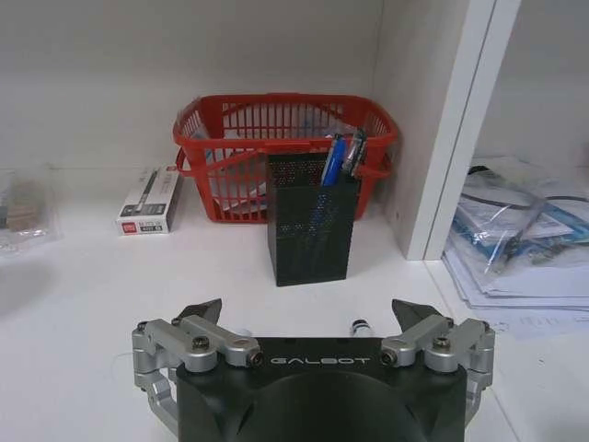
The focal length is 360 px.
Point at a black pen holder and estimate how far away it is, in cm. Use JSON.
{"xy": [309, 215], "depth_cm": 31.8}
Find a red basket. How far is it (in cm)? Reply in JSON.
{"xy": [291, 120], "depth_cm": 52.5}
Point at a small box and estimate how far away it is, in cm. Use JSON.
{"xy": [148, 211], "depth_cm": 42.6}
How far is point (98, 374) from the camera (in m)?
0.28
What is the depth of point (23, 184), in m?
0.50
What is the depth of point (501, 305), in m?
0.33
